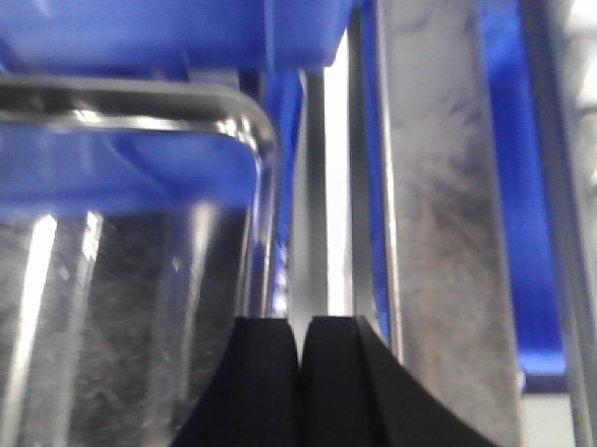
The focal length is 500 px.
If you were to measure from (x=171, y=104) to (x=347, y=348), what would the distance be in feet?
0.53

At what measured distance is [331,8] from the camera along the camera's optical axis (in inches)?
8.03

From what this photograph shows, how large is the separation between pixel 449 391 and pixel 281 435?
12.2cm

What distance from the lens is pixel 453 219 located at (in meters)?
0.19

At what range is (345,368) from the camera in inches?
3.75

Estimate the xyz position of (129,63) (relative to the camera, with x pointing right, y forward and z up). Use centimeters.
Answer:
(-7.6, 22.8, 7.3)

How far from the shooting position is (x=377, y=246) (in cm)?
21.0

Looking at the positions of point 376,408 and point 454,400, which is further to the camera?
point 454,400

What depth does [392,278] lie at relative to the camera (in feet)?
0.65

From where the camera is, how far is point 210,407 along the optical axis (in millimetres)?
82

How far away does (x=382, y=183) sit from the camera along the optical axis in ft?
0.67

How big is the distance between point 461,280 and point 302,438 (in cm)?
13.0

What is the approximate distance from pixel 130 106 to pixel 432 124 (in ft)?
0.43

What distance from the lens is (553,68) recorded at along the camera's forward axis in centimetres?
21.9

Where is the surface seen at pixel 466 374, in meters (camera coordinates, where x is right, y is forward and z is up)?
(0.060, 0.182, -0.054)

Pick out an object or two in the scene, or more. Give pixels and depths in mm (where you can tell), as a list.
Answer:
- steel strip (434,221): 191 mm
- tray (99,293)

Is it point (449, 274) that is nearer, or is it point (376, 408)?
point (376, 408)
